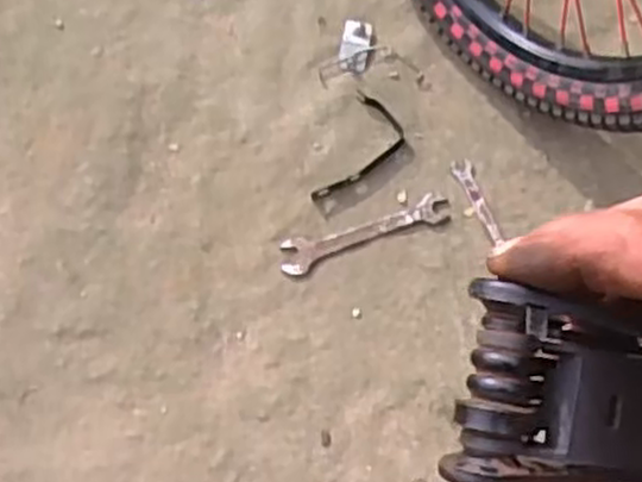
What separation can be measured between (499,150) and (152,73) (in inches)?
12.79

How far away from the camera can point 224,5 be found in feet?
2.839

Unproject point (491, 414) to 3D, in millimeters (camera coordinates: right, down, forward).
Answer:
(37, 38, 195)

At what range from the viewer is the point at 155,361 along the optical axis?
2.445 feet

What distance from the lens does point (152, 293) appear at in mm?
766

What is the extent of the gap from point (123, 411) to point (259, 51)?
34.5 cm

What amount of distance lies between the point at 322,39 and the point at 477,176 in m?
0.197

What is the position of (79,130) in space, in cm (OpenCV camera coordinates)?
(-21.6, -9.9, 82.0)

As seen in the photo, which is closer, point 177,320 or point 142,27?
point 177,320

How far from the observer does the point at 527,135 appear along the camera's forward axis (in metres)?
0.800

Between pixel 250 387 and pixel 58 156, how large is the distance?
0.271 metres

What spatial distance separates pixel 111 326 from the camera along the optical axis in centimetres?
75.5

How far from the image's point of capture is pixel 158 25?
859mm

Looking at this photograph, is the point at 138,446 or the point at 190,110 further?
the point at 190,110

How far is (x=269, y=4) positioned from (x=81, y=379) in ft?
1.265

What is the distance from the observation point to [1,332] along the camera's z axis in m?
0.756

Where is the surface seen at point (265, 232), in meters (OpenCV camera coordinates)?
(-0.047, -0.007, 0.781)

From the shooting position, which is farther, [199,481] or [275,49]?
[275,49]

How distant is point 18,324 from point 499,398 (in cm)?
63.4

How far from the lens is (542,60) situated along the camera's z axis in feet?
2.439

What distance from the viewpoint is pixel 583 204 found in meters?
0.773
